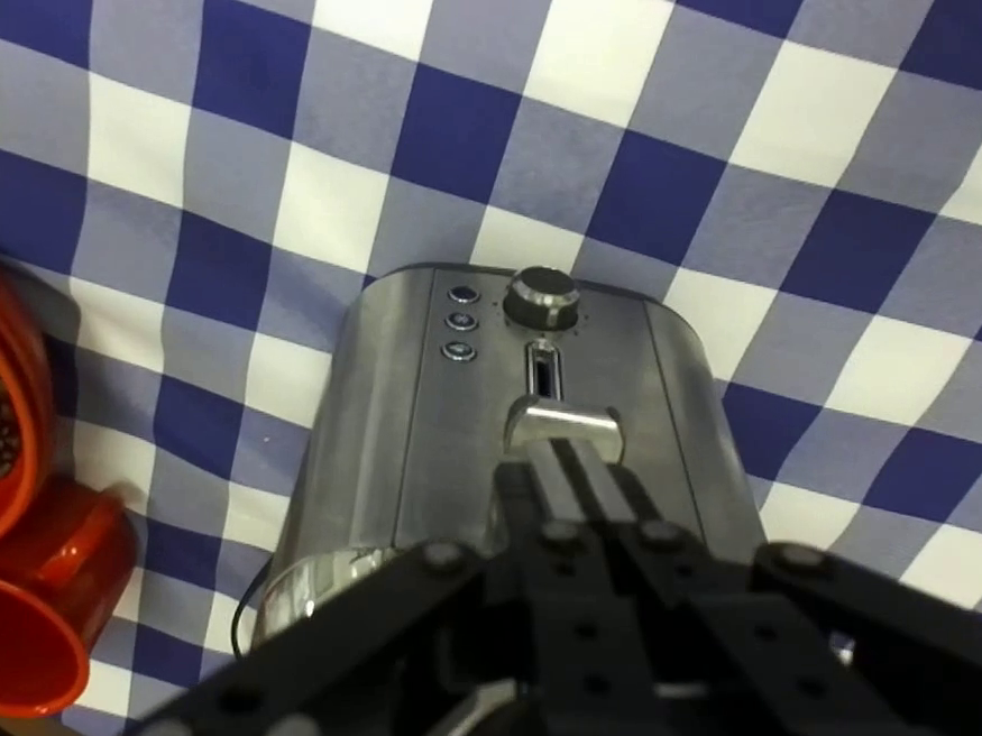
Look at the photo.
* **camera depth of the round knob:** 272 millimetres
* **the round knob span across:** 24 millimetres
